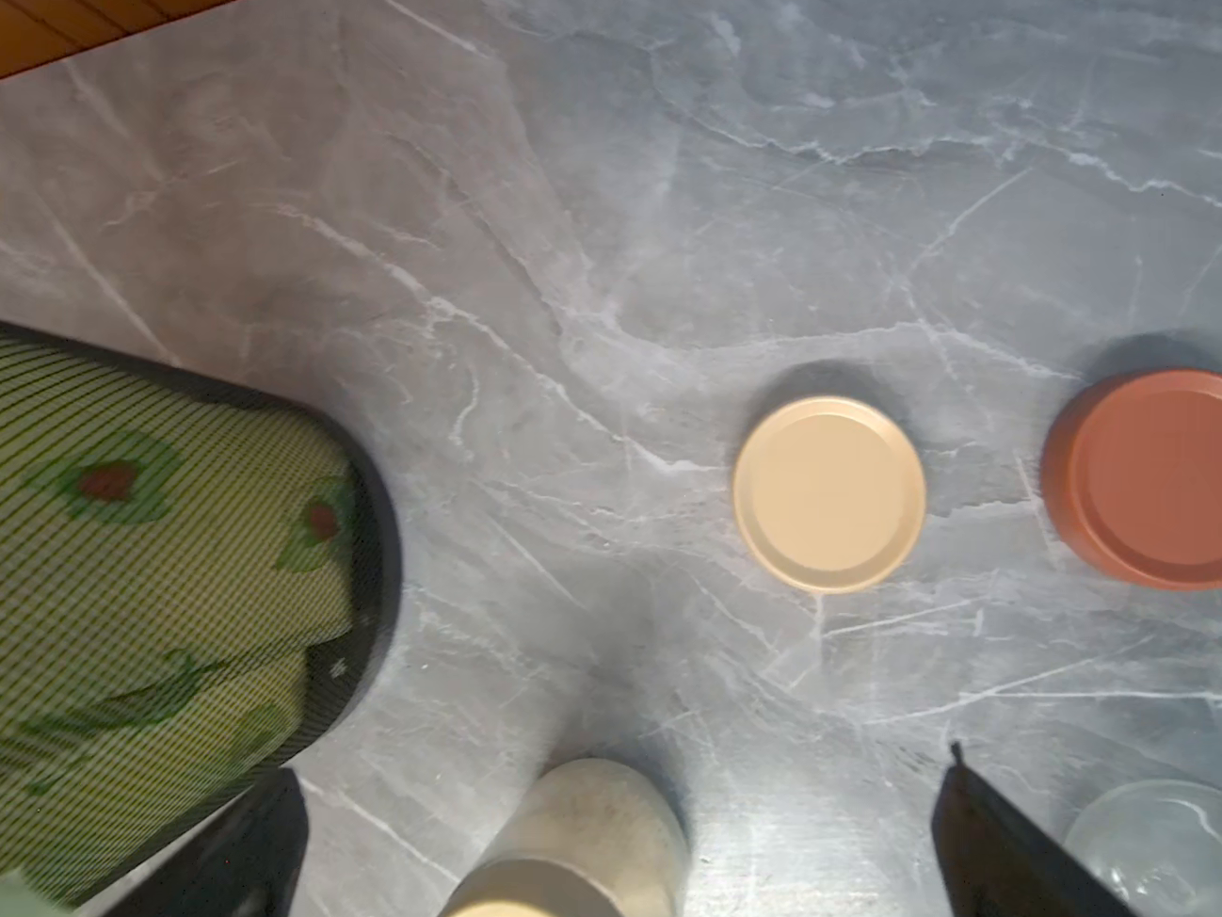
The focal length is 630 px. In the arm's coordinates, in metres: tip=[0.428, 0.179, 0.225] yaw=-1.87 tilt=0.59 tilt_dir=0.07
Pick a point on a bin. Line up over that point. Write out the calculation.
Bin: pixel (29, 575)
Where the gripper would land: (728, 594)
Error right in the picture ~ -0.173 m
Error up in the picture ~ 0.023 m
Picture right, in the arm's axes = (cos(yaw), sin(yaw)) = (cos(-1.87), sin(-1.87)) = (-0.295, -0.956)
Picture up, in the arm's axes = (-sin(yaw), cos(yaw)) = (0.956, -0.295)
Move = error right * picture right + error up * picture up = -0.173 * (-0.295, -0.956) + 0.023 * (0.956, -0.295) = (0.073, 0.159) m
Goal = tip + move = (0.428, 0.179) + (0.073, 0.159) = (0.501, 0.338) m
Length of the move = sqrt(0.073**2 + 0.159**2) = 0.175 m
Lined up already (within 0.02 m)? 0.175 >= 0.02, so no
